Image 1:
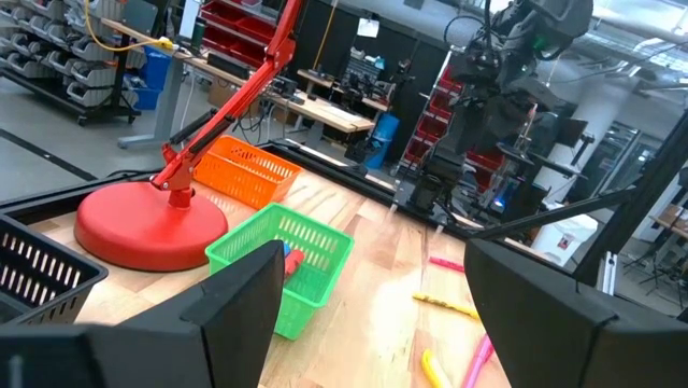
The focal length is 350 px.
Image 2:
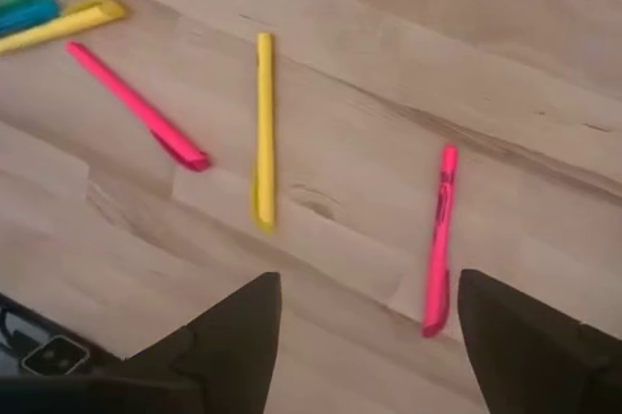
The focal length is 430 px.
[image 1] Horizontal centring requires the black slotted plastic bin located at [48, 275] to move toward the right.
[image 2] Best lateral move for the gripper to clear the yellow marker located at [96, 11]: right.
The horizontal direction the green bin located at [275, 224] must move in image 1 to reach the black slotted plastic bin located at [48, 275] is left.
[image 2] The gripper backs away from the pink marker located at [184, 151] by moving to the right.
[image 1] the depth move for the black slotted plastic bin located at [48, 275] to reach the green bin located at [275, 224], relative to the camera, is farther
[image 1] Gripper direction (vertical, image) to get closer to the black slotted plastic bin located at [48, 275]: down.
